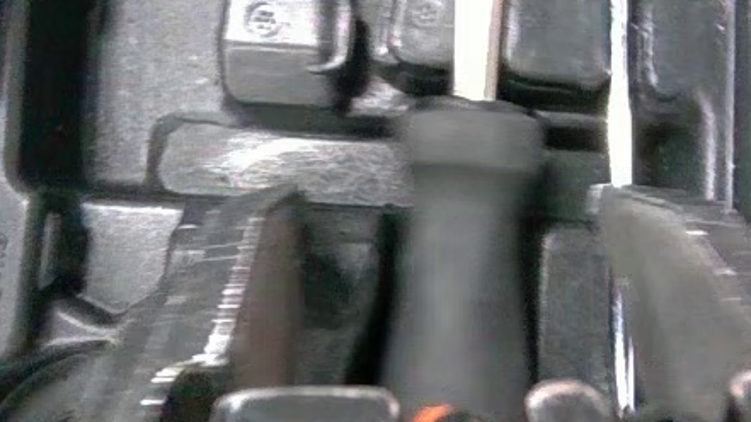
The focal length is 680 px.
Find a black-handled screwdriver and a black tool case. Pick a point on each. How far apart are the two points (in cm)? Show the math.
Black-handled screwdriver: at (457, 366), depth ~ 9.8 cm
Black tool case: at (138, 199), depth ~ 11.6 cm
Offset across the image ~ 5.9 cm
Depth offset = 11.6 - 9.8 = 1.8 cm
Straight-line distance = sqrt(offset across the image**2 + depth offset**2) = sqrt(5.9**2 + 1.8**2) = 6.2 cm
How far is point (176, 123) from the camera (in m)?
0.120
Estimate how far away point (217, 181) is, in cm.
11.6
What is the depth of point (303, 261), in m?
0.110
